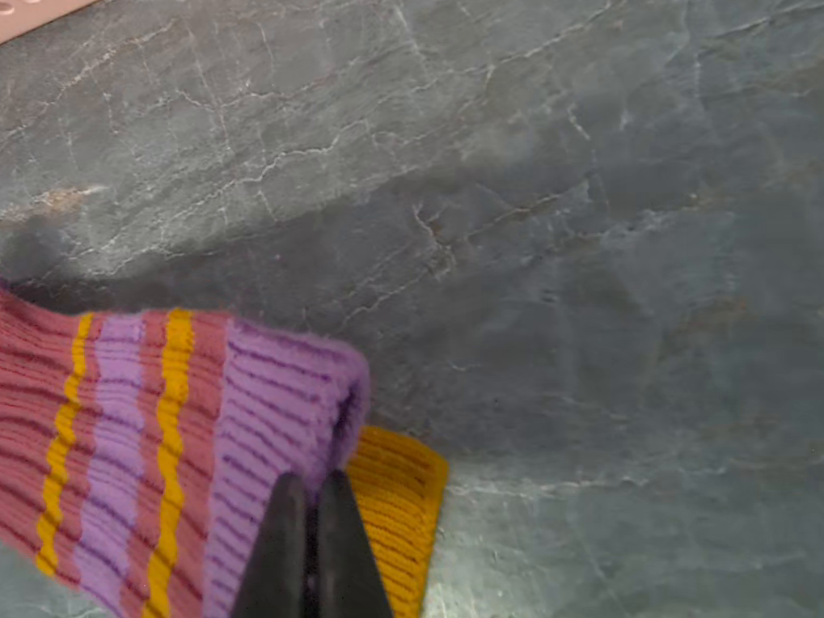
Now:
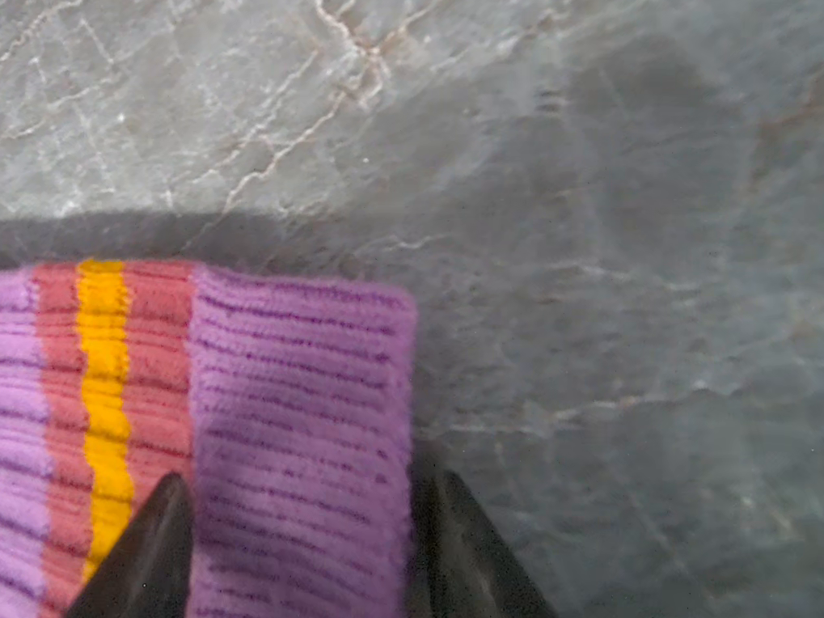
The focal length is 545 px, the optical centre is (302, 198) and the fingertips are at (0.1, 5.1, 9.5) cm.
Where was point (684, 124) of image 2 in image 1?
[622, 322]
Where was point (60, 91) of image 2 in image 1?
[236, 232]
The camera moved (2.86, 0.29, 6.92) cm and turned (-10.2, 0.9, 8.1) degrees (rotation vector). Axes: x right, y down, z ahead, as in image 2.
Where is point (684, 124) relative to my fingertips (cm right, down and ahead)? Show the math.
Same point in image 1: (622, 322)
Lens distortion: small
With the camera's turn undone = (622, 322) rotated by (10.2, -0.9, -8.1) degrees = (613, 178)
Disparity in x = 613 - 684 = -71 px
Pixels from centre = 613 - 302 = 311 px
Depth = (focal length * move right - pixels from centre * move ahead) / disparity = (545 * 2.86 - 311 * 6.92) / (-71) = (1558.7 - 2152.12) / (-71) = -593.42 / (-71) = 8.4 cm
Right of the camera = (x - centre x) * depth / focal length = (684 - 302) * 8.4 / 545 = 5.9 cm
Down from the camera = (y - centre y) * depth / focal length = (124 - 198) * 8.4 / 545 = -1.1 cm
From the fingertips = (right, down, depth) - fingertips = (5.9, -1.1, 8.4) - (0.1, 5.1, 9.5) = (5.8, -6.2, -1.1) cm
Between the fingers? no
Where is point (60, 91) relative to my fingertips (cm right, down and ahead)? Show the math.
Same point in image 1: (236, 232)
Lens distortion: small
With the camera's turn undone = (236, 232) rotated by (10.2, -0.9, -8.1) degrees = (226, 145)
Disparity in x = 226 - 60 = 166 px
Pixels from centre = 226 - 302 = -76 px
Depth = (focal length * move right - pixels from centre * move ahead) / disparity = (545 * 2.86 - (-76) * 6.92) / 166 = (1558.7 - (-525.92)) / 166 = 2084.62 / 166 = 12.6 cm
Right of the camera ≈ -5.6 cm
Down from the camera ≈ -2.3 cm
From the fingertips = (right, down, depth) - fingertips = (-5.6, -2.3, 12.6) - (0.1, 5.1, 9.5) = (-5.7, -7.4, 3.1) cm
Between the fingers? no
